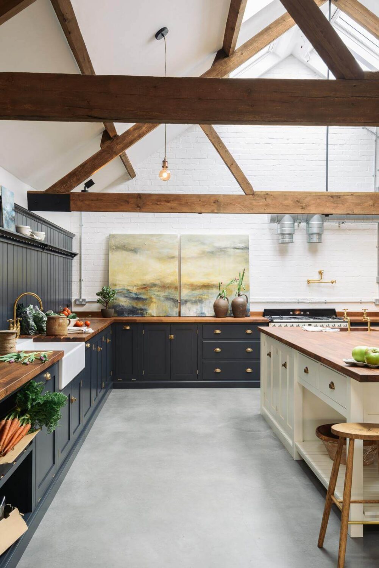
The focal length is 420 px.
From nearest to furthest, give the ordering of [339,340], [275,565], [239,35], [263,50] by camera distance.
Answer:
[275,565]
[339,340]
[239,35]
[263,50]

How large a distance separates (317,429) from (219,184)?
484 centimetres

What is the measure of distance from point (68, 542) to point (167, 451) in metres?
1.44

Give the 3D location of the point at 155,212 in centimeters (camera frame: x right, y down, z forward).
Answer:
(-45, -96, 559)

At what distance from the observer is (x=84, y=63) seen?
139 inches

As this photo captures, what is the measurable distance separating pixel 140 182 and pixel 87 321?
3096 millimetres

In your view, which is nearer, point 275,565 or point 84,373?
point 275,565

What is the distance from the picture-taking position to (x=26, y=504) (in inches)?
93.6

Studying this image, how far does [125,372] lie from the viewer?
618 centimetres

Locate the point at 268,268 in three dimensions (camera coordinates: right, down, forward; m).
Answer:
(1.33, -0.26, 7.08)

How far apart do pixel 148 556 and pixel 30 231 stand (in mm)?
3246

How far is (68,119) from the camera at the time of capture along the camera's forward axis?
289cm

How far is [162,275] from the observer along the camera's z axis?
22.2ft

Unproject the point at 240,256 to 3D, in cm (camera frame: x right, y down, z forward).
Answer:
(85, -46, 692)

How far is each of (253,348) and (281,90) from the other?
408 centimetres

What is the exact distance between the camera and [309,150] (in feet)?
23.6

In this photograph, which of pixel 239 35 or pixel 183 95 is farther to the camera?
pixel 239 35

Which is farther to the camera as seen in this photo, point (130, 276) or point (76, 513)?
point (130, 276)

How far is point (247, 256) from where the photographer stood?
22.7ft

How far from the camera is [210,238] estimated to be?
6.91m

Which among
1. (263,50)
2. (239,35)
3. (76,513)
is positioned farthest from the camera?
(263,50)

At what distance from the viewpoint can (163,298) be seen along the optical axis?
22.1 ft

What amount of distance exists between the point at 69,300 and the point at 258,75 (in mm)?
4977
